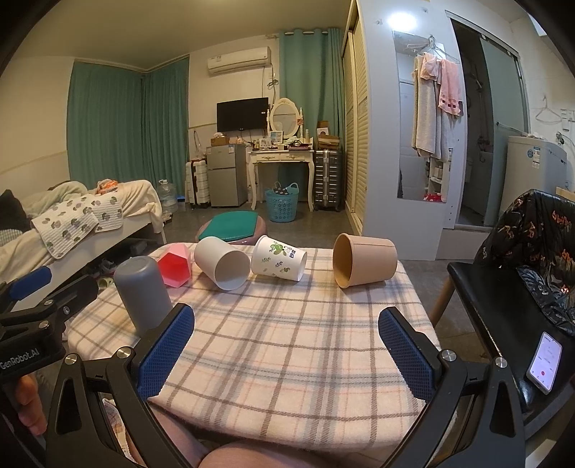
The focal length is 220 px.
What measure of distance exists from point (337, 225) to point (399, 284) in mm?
1860

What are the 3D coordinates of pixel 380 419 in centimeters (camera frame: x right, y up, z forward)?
(8.9, -17.1, 14.9)

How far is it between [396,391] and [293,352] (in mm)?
130

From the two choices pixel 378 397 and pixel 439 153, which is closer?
pixel 378 397

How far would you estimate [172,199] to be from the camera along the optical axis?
2.727 metres

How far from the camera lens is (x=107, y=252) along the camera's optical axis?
1382 millimetres

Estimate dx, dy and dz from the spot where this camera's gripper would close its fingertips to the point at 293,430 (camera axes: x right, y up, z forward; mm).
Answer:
(4, -137, 20)

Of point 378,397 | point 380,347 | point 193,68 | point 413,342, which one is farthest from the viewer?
point 193,68

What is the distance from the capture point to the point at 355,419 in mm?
155

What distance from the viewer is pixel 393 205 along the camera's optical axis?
131.9 centimetres

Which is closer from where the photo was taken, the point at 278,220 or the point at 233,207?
the point at 278,220

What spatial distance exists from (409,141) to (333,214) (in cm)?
141.3

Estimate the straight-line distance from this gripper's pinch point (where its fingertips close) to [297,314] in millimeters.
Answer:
193

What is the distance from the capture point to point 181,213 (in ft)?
8.872

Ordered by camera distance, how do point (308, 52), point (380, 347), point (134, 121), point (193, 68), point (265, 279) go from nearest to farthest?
1. point (380, 347)
2. point (265, 279)
3. point (308, 52)
4. point (193, 68)
5. point (134, 121)

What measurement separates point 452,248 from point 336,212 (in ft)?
4.735

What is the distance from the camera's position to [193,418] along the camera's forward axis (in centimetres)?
15.4

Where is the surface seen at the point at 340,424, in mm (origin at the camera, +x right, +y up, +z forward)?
(50, -171, 152)

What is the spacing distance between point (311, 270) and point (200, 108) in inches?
130.86

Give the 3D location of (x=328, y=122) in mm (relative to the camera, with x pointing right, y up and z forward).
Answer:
(523, 1525, 2512)

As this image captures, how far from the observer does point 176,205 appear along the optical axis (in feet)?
9.356

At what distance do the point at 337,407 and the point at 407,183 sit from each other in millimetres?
1435

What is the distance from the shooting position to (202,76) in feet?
8.035

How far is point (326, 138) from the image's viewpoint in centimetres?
228.6

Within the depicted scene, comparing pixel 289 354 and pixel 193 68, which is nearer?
pixel 289 354

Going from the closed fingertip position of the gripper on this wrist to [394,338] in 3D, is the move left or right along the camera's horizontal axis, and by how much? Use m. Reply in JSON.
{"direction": "right", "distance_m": 0.048}

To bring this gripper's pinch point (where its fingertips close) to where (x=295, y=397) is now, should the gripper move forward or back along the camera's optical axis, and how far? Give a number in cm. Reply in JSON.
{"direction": "forward", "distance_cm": 5.6}
